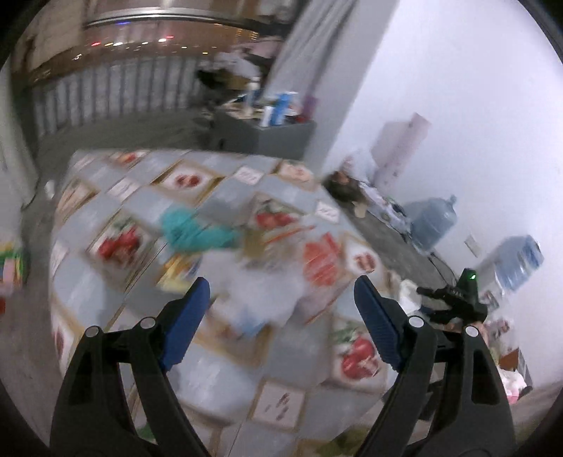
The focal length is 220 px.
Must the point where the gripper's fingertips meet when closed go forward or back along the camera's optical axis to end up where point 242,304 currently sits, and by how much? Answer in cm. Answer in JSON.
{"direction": "forward", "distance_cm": 11.6}

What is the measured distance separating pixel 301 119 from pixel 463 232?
1454 millimetres

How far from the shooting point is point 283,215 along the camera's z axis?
447mm

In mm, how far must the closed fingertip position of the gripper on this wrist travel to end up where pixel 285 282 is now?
172

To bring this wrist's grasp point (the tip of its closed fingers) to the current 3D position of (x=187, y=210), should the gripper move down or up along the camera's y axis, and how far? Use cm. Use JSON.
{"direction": "up", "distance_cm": 5.9}

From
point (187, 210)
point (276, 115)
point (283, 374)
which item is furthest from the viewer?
point (276, 115)

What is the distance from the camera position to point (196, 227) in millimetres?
300

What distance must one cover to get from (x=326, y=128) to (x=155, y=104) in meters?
1.681

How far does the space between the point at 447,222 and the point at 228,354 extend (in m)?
1.554

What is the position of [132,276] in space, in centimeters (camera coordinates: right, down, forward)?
(-22.0, 7.7, 25.2)

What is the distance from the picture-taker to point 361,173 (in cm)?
156.3

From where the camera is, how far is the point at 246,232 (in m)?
0.304

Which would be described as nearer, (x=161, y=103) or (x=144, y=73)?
(x=144, y=73)

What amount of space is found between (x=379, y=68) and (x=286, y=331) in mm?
1481

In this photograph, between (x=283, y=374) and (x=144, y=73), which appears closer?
(x=283, y=374)

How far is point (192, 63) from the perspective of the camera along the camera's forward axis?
1.546 m

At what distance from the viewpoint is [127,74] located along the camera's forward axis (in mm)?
1223

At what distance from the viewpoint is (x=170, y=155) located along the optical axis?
47.3cm

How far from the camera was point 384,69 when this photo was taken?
1.029 meters

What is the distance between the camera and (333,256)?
344 mm

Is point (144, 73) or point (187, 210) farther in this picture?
point (144, 73)

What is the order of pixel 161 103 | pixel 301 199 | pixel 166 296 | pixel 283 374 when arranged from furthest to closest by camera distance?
pixel 161 103, pixel 301 199, pixel 166 296, pixel 283 374

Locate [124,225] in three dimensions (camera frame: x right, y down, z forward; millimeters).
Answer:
(-276, 3, 302)

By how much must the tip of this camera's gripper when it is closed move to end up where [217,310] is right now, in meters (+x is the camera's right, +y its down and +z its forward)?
(-0.085, 0.079, 0.126)

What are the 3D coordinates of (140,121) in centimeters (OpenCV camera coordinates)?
(-129.5, -92.0, 148.5)

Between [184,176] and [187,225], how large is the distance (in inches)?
7.71

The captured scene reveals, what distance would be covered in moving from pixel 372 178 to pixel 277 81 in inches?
40.89
